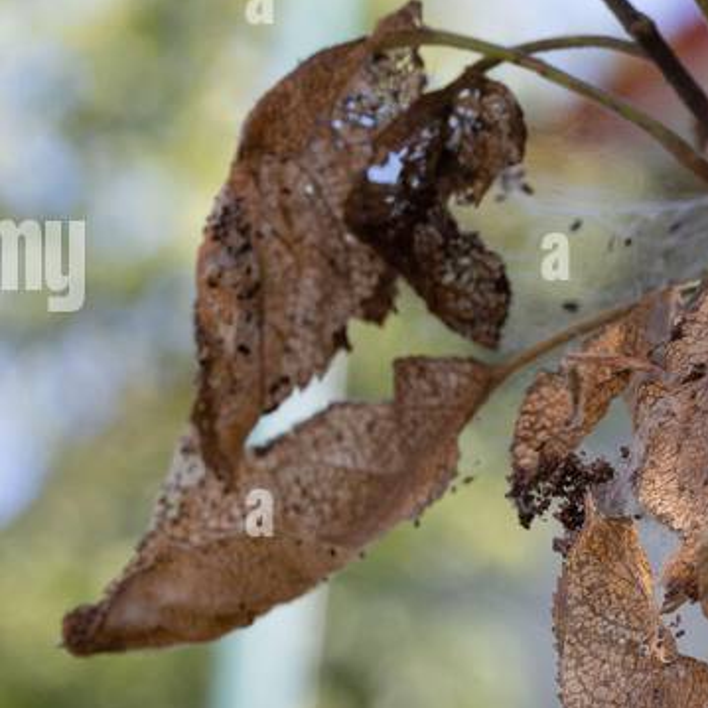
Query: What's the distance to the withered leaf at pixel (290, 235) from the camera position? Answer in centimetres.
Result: 57.5 cm
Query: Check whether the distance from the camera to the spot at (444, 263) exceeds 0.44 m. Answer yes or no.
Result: Yes
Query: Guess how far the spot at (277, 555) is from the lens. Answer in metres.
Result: 0.567 m
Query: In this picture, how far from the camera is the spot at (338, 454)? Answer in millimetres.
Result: 573 mm
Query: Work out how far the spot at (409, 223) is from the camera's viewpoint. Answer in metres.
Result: 0.584 m
